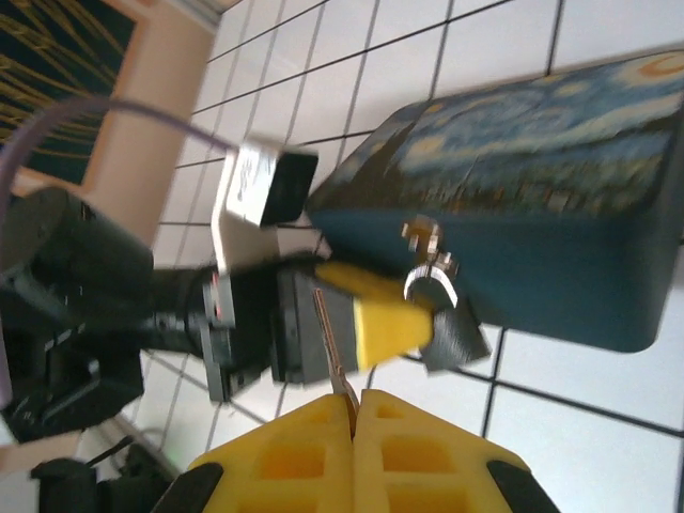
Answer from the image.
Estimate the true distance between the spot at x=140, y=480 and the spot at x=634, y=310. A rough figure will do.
21in
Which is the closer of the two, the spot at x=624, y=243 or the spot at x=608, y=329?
The spot at x=624, y=243
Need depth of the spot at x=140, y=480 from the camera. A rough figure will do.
19in
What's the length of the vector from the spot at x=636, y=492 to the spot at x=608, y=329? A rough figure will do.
4in
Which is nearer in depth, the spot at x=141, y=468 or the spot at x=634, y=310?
The spot at x=634, y=310
